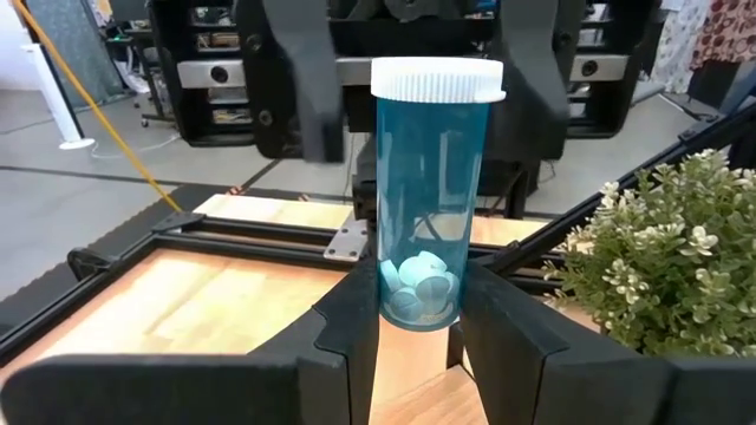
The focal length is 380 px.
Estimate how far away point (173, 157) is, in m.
3.446
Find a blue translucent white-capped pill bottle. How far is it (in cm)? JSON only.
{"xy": [422, 202], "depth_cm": 8.7}
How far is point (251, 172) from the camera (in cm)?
309.1
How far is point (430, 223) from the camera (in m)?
0.089
